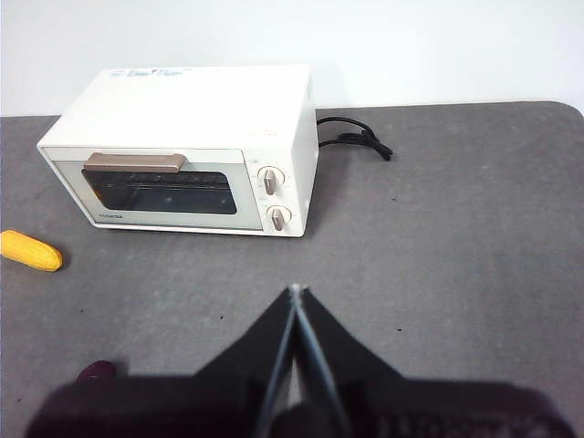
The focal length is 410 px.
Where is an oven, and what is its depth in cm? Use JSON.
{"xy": [182, 146], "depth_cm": 52.6}
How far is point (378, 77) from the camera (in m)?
0.856
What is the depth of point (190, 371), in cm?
53.7
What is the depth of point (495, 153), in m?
0.763
